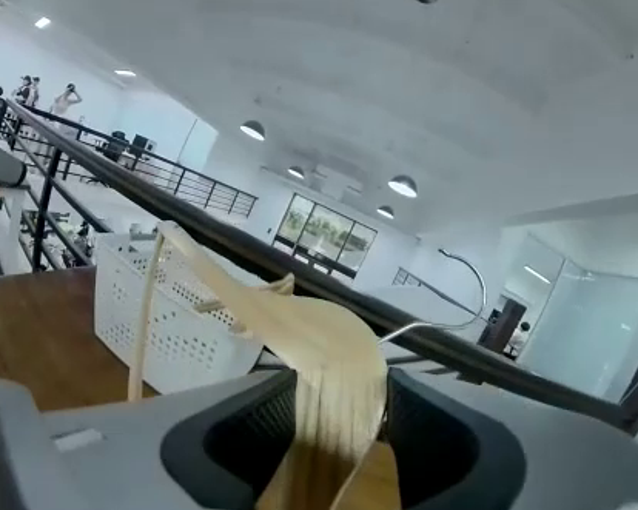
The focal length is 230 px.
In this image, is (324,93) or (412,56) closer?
(412,56)

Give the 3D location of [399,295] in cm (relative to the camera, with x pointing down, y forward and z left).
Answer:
(36.3, 199.4, -72.2)

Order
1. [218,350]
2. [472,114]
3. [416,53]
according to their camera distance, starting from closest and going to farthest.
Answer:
[218,350] < [416,53] < [472,114]

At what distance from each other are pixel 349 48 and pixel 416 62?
3.321 feet

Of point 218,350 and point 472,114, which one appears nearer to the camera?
point 218,350

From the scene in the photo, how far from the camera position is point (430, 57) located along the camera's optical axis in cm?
220.8

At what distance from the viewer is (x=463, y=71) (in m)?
2.130

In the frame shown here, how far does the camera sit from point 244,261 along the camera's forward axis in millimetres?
583

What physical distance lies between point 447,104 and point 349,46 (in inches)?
65.85

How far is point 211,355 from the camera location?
329 millimetres

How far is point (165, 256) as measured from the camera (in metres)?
0.582

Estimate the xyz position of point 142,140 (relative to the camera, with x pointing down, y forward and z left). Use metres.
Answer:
(-2.484, 4.290, 3.950)

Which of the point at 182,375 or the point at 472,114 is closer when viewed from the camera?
the point at 182,375

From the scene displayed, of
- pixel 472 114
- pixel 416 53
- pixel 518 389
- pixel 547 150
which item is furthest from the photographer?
pixel 472 114

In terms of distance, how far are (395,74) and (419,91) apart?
45.1 centimetres

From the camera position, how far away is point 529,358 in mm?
2541

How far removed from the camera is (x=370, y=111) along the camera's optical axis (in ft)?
12.969

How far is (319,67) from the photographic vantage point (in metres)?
3.326

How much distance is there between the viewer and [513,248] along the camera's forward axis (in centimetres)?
252.4

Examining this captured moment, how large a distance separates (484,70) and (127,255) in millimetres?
3526

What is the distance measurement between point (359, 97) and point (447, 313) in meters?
3.865

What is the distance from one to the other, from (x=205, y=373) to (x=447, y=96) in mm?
3948

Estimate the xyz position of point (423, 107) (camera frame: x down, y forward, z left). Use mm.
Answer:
(-2400, 3152, -1622)
